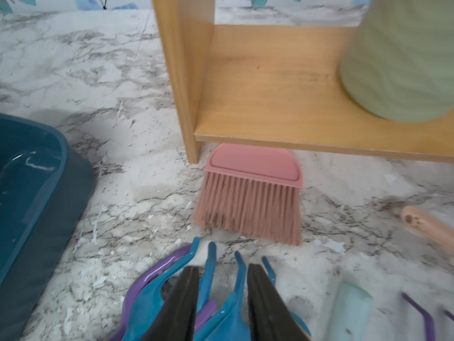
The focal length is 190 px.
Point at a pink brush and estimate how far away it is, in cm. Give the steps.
Position in the image: (252, 185)
Edges: (204, 179), (299, 199)
Apparent size = sqrt((299 - 204)**2 + (199 - 179)**2) = 97 px
True size ~ 11.4 cm
Distance = focal length * true size / apparent size = 190 * 11.4 / 97 = 22.3 cm
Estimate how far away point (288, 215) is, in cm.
21.6
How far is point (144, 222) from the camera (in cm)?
23.2
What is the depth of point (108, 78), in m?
0.323
